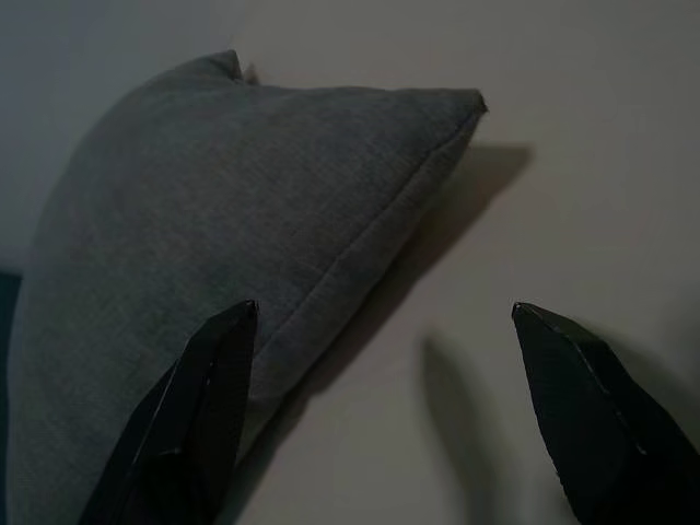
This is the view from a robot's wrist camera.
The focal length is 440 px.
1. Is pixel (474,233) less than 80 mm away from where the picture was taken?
no
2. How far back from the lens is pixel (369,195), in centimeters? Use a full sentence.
Looking through the camera, pixel (369,195) is about 13.9 cm away.
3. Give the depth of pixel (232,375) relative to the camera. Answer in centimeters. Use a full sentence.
Pixel (232,375) has a depth from the camera of 8.6 cm.
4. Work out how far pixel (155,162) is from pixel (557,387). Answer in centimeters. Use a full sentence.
The distance of pixel (155,162) from pixel (557,387) is about 16.0 cm.
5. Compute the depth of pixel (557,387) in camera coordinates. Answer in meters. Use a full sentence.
In this image, the depth of pixel (557,387) is roughly 0.089 m.
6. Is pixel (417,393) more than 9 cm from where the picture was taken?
yes
